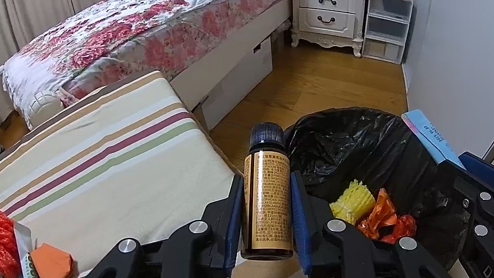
Prompt: Tell me the distance between the bin located at x=344, y=141 and the brown bottle located at x=266, y=196.
A: 72.8 centimeters
B: 120.3 centimeters
C: 26.6 centimeters
D: 44.0 centimeters
Response: C

Prompt: Is the brown bottle's width bigger than 4 centimeters?
A: No
B: Yes
Response: A

Prompt: Tell me the distance from the viewpoint to the bin.
A: 34.1 centimeters
B: 11.9 centimeters
C: 20.2 centimeters
Response: A

Prompt: Checking: how far is the brown bottle from my camera right now?
A: 10.1 centimeters
B: 16.4 centimeters
Response: A

